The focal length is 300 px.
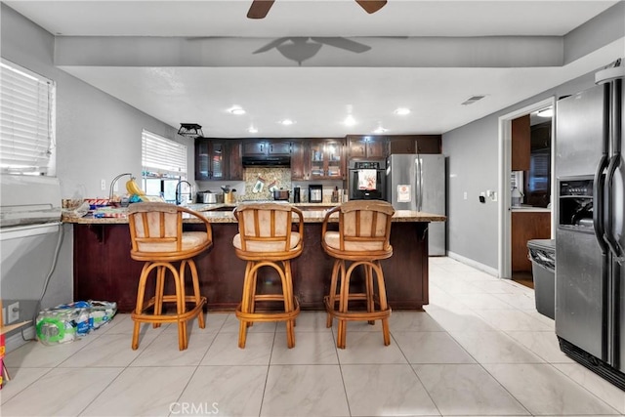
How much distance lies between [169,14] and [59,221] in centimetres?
180

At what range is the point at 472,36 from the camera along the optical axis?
8.27ft

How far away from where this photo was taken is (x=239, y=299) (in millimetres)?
2607

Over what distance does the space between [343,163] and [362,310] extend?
3.46m

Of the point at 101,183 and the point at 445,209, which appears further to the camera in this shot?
the point at 445,209

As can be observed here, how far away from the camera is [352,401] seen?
1.51 metres

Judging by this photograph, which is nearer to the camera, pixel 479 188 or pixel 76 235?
pixel 76 235

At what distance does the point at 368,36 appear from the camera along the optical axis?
252cm

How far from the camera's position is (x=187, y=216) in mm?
2695

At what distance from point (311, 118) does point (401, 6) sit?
2.26m

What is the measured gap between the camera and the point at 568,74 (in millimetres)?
2738

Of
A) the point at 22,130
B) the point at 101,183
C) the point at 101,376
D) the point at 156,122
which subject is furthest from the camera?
the point at 156,122

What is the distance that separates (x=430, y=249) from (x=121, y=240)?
4409 mm

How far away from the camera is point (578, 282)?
1806 mm

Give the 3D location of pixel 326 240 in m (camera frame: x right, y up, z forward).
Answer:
(0.10, -0.23, 2.15)

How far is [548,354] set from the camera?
197cm

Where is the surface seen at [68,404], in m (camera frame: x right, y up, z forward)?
(-1.21, -0.97, 1.49)

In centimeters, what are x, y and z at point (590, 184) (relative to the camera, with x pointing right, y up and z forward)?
(163, 14, 177)

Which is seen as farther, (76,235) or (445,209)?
(445,209)

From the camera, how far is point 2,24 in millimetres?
2035

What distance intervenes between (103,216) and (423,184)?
441 centimetres

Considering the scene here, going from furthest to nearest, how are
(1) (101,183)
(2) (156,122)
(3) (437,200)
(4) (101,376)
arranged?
(3) (437,200) → (2) (156,122) → (1) (101,183) → (4) (101,376)

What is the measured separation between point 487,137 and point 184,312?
4.18 meters
